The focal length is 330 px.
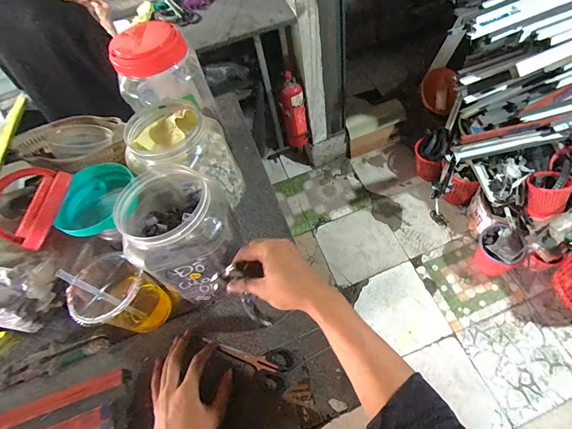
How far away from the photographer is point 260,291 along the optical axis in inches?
17.95

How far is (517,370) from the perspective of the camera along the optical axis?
136.6 centimetres

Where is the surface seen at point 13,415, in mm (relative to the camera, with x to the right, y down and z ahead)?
(-412, 307, 558)

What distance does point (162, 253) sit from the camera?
0.490 m

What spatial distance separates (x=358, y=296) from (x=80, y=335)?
1285mm

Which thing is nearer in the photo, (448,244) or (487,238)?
(487,238)

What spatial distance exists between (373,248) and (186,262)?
1421 mm

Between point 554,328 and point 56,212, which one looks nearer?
point 56,212

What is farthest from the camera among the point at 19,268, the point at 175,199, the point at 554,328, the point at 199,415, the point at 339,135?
the point at 339,135

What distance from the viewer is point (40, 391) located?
0.589 metres

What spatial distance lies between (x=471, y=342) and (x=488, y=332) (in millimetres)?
99

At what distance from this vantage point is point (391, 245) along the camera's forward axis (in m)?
1.771

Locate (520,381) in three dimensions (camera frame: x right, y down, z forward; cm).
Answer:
(101.4, 72.3, 134.2)

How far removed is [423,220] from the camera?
5.979 feet

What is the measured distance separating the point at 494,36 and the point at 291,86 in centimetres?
92.8

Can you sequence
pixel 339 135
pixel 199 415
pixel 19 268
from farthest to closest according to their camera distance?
pixel 339 135
pixel 19 268
pixel 199 415

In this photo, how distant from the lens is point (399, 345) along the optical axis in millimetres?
1482

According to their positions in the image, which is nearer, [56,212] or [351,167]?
[56,212]

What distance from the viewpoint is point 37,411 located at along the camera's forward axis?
555 mm

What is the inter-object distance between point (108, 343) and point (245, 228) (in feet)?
1.016

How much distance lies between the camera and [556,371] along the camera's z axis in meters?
1.325

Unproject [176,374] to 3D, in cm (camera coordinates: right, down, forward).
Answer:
(-16.5, 24.6, 53.5)

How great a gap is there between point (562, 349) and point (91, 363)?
177.5cm
